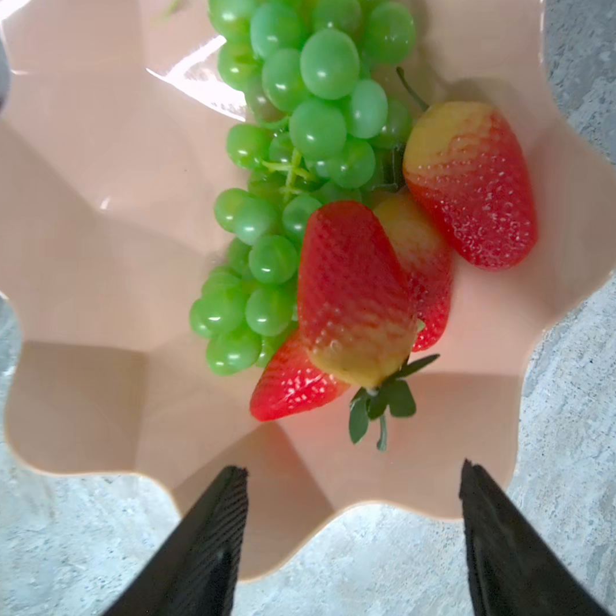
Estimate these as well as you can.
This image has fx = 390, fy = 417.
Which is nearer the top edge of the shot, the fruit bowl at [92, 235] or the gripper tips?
the fruit bowl at [92, 235]
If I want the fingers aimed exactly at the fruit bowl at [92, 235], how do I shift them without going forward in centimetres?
12.1 centimetres to the left; 1.8 centimetres up
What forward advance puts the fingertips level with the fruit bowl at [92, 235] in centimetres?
10.8 centimetres
